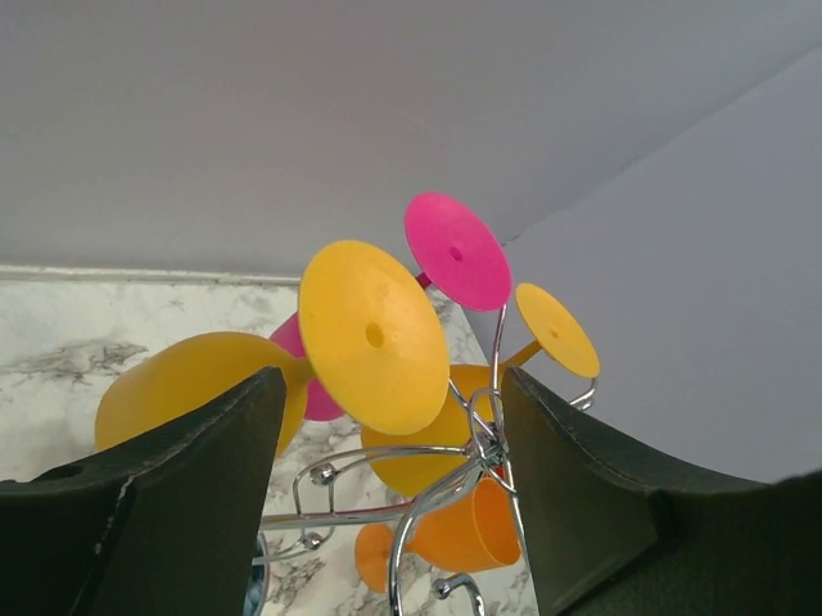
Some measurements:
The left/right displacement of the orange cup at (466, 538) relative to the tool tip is 0.055 meters right.
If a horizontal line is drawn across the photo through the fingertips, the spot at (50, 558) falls below it.
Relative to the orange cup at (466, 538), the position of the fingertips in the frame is higher.
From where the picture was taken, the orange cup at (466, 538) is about 0.467 meters away.
